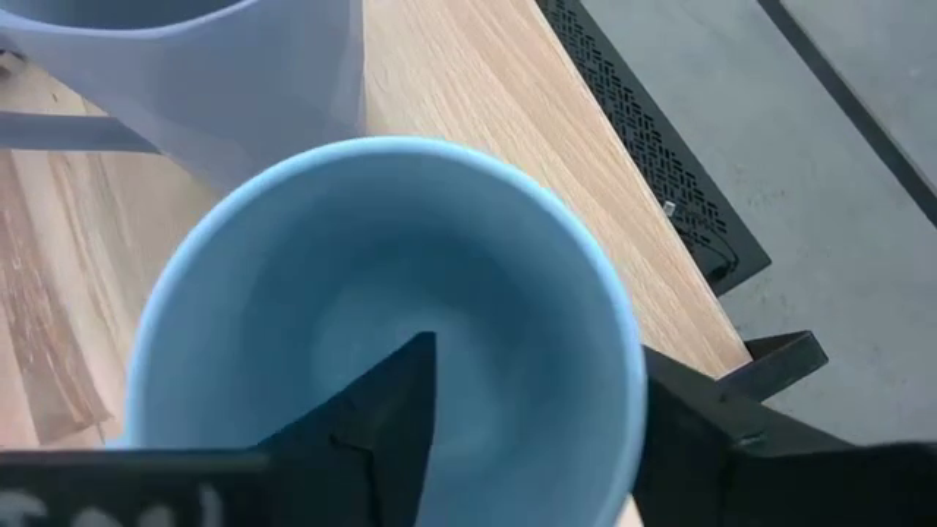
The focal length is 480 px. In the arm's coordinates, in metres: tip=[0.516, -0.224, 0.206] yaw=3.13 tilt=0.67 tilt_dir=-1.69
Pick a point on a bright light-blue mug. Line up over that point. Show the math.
Bright light-blue mug: at (337, 322)
Going straight down, the gripper lands at: (498, 359)
Offset right in the picture ~ -0.047 m
Offset up in the picture ~ 0.010 m
Picture right, in the arm's axes = (cos(yaw), sin(yaw)) = (cos(3.13), sin(3.13)) = (-1.000, 0.012)
Picture up, in the arm's axes = (-sin(yaw), cos(yaw)) = (-0.012, -1.000)
Move = offset right * picture right + offset up * picture up = -0.047 * (-1.000, 0.012) + 0.010 * (-0.012, -1.000) = (0.047, -0.011) m
Goal = tip + move = (0.516, -0.224) + (0.047, -0.011) = (0.563, -0.235) m
Distance to move = sqrt(0.047**2 + (-0.011)**2) = 0.048 m
Lined up before moving (within 0.02 m)? 0.048 >= 0.02, so no
